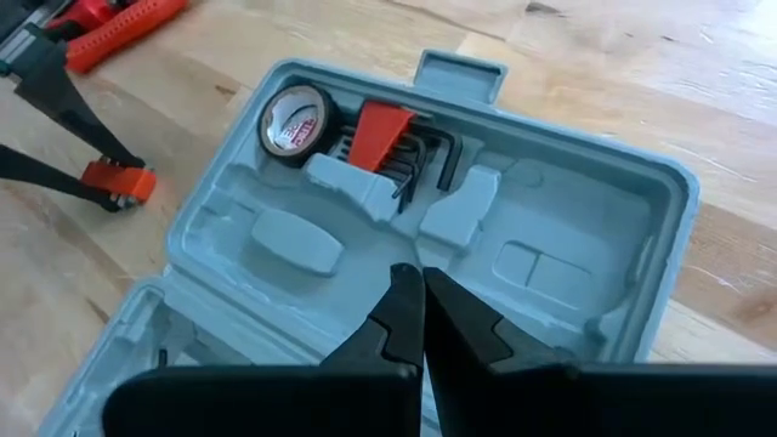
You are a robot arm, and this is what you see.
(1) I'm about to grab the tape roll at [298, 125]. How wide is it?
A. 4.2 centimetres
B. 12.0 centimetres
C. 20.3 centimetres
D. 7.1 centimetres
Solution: A.
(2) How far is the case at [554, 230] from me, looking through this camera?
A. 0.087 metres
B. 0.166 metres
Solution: B.
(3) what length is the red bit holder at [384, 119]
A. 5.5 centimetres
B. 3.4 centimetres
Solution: B.
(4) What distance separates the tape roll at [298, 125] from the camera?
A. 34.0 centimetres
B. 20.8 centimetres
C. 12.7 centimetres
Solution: B.
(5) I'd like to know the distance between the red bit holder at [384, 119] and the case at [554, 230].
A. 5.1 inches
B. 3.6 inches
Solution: B.
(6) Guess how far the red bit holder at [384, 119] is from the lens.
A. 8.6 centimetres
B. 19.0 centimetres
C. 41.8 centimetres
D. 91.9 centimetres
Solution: B.
